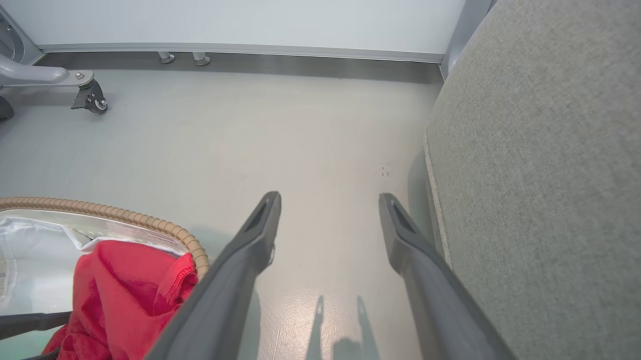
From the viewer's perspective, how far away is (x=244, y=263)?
0.243 feet

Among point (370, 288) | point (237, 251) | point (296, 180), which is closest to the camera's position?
point (237, 251)

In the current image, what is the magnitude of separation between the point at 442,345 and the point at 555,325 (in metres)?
0.110

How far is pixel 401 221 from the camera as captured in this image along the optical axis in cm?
9.2

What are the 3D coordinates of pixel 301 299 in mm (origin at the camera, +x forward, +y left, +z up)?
(319, 23, -157)

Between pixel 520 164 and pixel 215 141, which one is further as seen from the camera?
pixel 215 141

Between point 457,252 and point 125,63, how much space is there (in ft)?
2.732

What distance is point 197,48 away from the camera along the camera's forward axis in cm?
52.7

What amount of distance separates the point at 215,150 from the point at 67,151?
303 mm

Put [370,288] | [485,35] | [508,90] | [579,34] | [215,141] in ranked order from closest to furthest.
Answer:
[579,34] < [508,90] < [485,35] < [370,288] < [215,141]

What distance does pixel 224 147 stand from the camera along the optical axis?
0.460 metres

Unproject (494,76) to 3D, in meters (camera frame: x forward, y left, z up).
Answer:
(0.183, -0.133, 0.078)

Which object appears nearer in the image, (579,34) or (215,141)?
(579,34)

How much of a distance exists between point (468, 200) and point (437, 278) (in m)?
0.159

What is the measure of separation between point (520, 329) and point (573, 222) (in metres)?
0.069

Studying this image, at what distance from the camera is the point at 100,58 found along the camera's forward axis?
2.097 feet

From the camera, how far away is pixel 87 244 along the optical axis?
0.259 m

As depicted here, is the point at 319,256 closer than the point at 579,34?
No

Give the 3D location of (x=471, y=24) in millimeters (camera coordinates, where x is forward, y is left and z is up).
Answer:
(428, -271, 276)

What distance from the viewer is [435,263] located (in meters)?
0.073

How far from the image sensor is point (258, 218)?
0.093 metres

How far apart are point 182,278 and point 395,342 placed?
251 mm

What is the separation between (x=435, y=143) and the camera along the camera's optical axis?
27.6 centimetres
